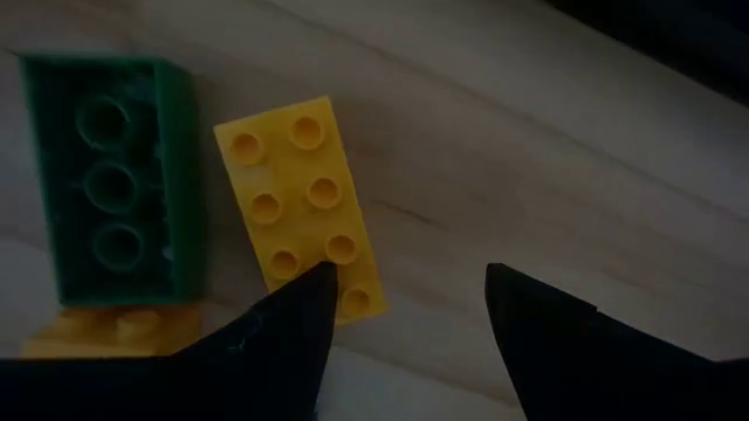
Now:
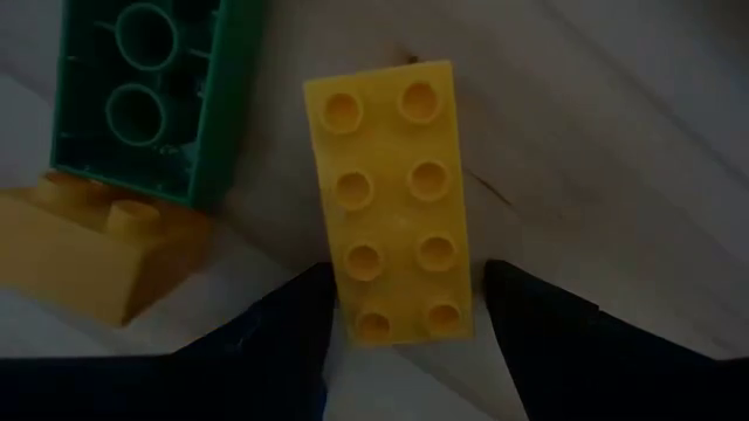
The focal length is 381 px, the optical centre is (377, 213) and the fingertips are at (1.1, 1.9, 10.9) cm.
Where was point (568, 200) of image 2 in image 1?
[473, 203]
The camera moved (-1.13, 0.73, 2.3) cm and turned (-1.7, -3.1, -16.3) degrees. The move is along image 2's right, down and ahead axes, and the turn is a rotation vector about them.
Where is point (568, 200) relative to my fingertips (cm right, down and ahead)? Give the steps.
In image 1: (473, 203)
Lens distortion: small
With the camera's turn undone = (473, 203) rotated by (1.7, 3.1, 16.3) degrees = (496, 222)
Shift in x = 496 - 568 = -72 px
Pixels from centre = 496 - 377 = 119 px
Depth = (focal length * move right - pixels from centre * move ahead) / shift = (381 * (-1.13) - 119 * 2.3) / (-72) = (-430.53 - 273.7) / (-72) = -704.23 / (-72) = 9.8 cm
Right of the camera = (x - centre x) * depth / focal length = (568 - 377) * 9.8 / 381 = 4.9 cm
Down from the camera = (y - centre y) * depth / focal length = (200 - 213) * 9.8 / 381 = -0.3 cm
From the fingertips = (right, down, depth) - fingertips = (4.9, -0.3, 9.8) - (1.1, 1.9, 10.9) = (3.8, -2.2, -1.1) cm
Between the fingers? no
